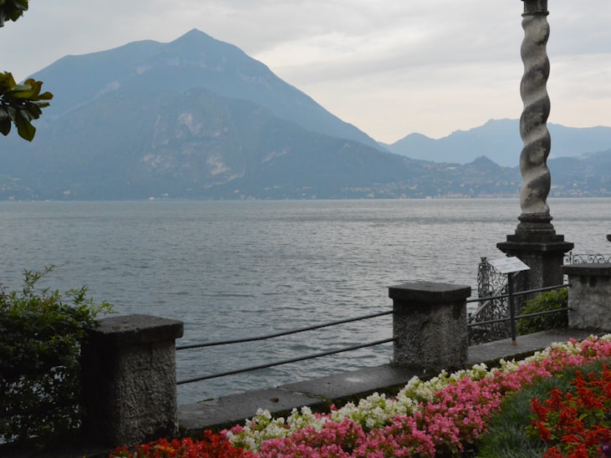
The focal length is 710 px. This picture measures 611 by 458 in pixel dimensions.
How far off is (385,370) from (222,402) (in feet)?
6.65

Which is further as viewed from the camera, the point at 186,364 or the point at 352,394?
the point at 186,364

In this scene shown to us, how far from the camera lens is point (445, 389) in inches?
260

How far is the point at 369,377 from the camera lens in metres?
7.61

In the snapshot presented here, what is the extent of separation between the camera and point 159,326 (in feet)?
17.7

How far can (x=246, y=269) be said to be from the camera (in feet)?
190

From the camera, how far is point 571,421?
518cm

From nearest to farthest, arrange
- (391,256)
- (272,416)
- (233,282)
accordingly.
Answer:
(272,416)
(233,282)
(391,256)

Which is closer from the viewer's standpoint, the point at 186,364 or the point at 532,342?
the point at 532,342

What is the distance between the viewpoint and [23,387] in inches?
196

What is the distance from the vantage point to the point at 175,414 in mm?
5626

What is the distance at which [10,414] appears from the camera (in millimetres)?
4932

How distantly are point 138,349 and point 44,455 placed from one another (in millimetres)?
974

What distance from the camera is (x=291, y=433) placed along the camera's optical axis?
535 cm

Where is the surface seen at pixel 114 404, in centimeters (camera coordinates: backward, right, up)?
(-526, -141, -130)

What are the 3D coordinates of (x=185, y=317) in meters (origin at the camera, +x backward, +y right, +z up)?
(-34.85, -5.91, -4.33)

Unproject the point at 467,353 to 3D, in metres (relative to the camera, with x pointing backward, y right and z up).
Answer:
(-8.28, 1.85, -1.43)

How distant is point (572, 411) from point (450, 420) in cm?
91

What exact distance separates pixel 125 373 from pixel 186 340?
23.5 meters

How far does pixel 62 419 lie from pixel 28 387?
1.48ft

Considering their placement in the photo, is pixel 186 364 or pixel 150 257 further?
pixel 150 257

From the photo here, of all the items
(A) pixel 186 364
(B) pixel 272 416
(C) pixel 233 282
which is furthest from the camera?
(C) pixel 233 282

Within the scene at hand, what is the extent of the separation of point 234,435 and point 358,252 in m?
66.4
